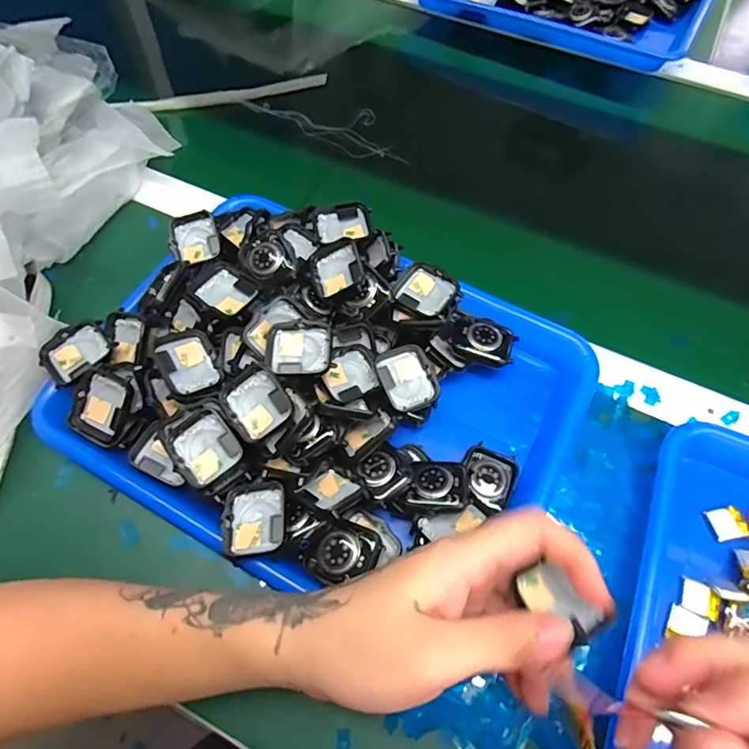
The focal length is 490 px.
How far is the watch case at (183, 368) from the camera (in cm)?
31.8
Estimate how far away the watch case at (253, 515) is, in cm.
29.2
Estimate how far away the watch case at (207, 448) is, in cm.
29.9
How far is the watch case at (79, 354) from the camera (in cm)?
33.8
